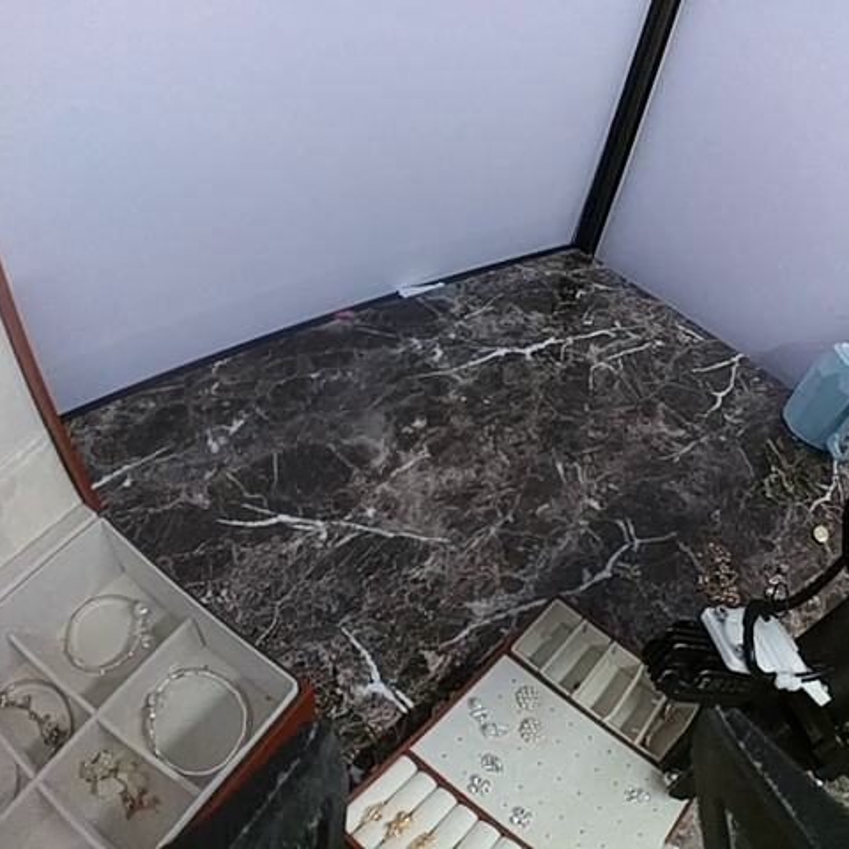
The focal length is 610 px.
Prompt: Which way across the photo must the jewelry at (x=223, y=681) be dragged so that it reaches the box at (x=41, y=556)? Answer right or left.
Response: Left.

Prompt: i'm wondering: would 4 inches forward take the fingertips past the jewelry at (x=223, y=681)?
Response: No.

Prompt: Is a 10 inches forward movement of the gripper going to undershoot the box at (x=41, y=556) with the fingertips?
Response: No.

